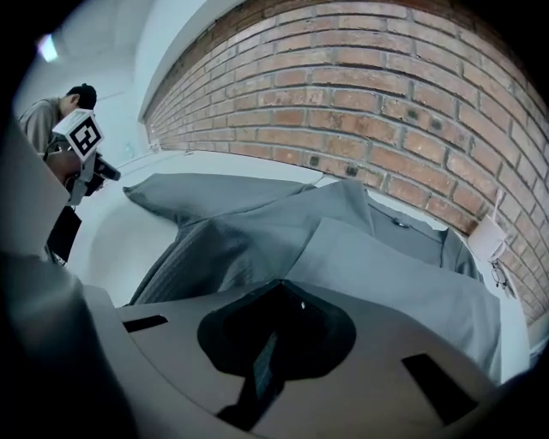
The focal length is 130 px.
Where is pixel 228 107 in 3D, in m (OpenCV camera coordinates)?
(-0.216, -0.458, 0.412)

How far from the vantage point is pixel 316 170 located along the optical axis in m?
0.369

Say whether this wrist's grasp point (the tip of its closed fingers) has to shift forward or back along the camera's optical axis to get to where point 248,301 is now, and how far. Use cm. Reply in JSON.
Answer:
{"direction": "back", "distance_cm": 3.6}

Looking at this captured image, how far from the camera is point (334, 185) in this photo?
0.222 meters

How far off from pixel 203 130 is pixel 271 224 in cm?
75.4

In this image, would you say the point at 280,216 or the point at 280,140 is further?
the point at 280,140

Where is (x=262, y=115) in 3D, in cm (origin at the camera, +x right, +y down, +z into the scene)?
(-6.5, -34.9, 36.4)

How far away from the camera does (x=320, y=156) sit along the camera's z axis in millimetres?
340

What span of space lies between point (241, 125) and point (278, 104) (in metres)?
0.184

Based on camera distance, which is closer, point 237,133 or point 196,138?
point 237,133

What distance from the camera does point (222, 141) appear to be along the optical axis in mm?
524

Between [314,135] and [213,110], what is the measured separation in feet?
1.691

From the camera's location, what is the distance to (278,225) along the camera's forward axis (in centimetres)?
16.1

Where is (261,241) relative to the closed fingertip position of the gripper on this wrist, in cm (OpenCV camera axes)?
(-1.6, -2.7, 4.1)

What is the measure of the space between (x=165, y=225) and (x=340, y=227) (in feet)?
0.814

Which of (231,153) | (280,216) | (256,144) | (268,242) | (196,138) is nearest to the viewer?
(268,242)

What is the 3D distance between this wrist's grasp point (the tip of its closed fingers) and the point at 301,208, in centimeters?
10.7

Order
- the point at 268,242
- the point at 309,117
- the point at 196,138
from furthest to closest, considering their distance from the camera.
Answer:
the point at 196,138, the point at 309,117, the point at 268,242

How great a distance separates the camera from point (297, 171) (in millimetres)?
361

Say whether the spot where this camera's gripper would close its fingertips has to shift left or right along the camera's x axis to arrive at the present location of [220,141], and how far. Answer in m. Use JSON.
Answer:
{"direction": "left", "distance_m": 0.289}

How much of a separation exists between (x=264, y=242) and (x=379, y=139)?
341 mm

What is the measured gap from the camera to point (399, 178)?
0.246 meters

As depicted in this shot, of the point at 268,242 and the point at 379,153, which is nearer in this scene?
the point at 268,242

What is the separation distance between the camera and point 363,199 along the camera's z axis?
185 mm

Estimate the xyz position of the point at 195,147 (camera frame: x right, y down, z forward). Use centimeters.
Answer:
(-55.7, -46.1, 68.4)

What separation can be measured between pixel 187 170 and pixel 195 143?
1.592 ft

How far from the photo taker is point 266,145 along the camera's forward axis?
16.43 inches
